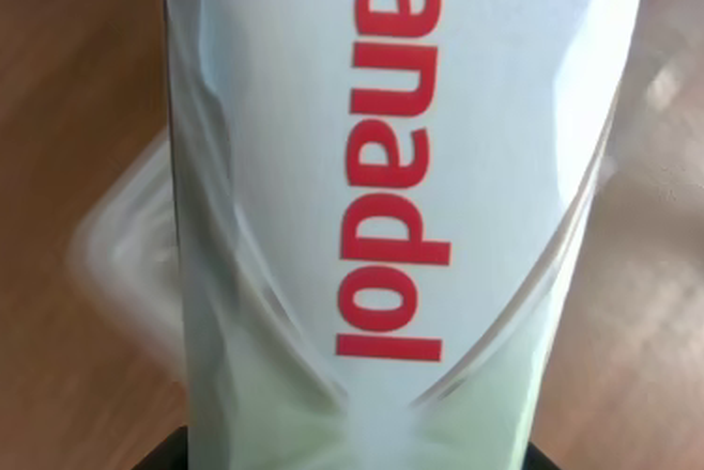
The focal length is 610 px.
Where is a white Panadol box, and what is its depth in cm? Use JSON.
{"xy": [398, 31], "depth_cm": 6.3}
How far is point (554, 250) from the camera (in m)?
0.069
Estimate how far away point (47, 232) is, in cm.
30.3
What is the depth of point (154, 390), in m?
0.304
